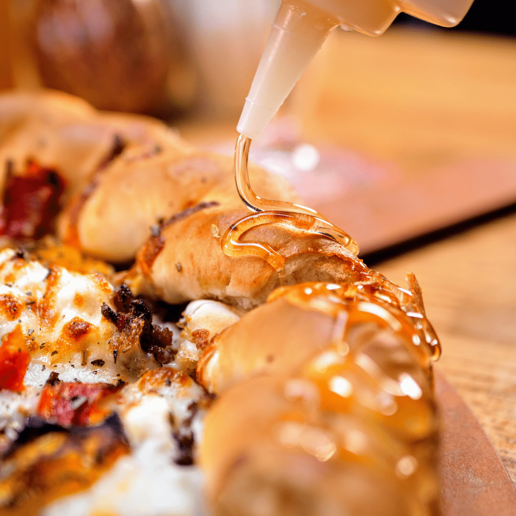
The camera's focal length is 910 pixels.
Operator: How far from the camera would you say the pizza topping at (72,402) is? Reply in plain English.
Robot: It's 243 millimetres away.
